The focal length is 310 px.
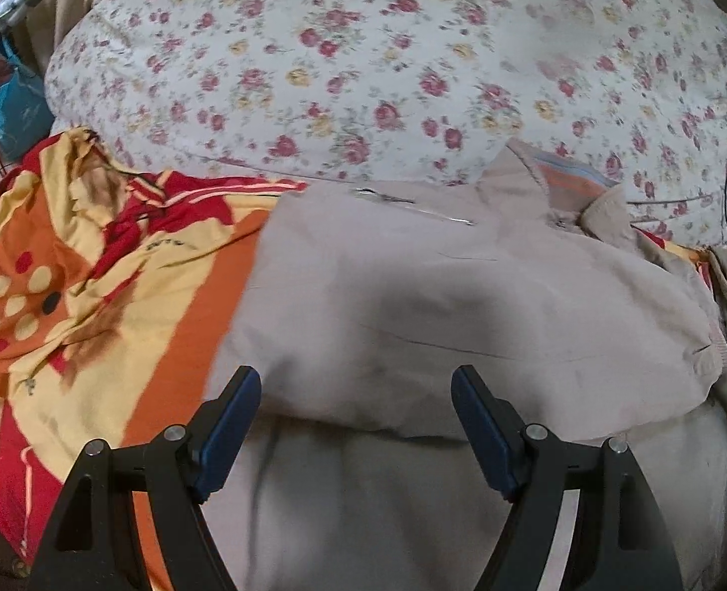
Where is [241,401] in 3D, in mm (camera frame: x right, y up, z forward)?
(-41, -36, 93)

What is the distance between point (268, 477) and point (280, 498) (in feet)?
0.036

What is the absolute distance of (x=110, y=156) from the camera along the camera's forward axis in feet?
1.022

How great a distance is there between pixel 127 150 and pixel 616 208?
598 millimetres

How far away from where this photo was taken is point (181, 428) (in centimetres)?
7.0

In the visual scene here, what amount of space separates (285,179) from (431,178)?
0.509ft

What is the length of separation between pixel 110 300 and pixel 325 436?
235 millimetres

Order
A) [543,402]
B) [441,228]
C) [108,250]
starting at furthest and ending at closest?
[108,250], [441,228], [543,402]

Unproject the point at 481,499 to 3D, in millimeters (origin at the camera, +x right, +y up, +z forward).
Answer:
(53, -92, 109)

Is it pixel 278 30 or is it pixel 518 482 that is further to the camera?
pixel 278 30

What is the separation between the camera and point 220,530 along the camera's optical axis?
0.327ft

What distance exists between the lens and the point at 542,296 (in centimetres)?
19.2

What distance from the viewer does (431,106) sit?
0.251 metres

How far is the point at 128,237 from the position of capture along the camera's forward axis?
272 millimetres

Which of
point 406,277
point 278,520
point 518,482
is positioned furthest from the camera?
point 406,277

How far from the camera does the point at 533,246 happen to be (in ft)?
0.739

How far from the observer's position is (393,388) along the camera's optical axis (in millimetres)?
146

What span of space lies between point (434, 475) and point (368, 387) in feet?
0.175

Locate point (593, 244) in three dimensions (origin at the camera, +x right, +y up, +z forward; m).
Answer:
(0.214, 0.046, 0.226)

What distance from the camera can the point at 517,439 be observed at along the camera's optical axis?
0.071 m

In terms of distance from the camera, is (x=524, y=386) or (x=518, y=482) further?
(x=524, y=386)

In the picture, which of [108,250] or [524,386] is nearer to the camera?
[524,386]

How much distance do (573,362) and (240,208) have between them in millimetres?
313
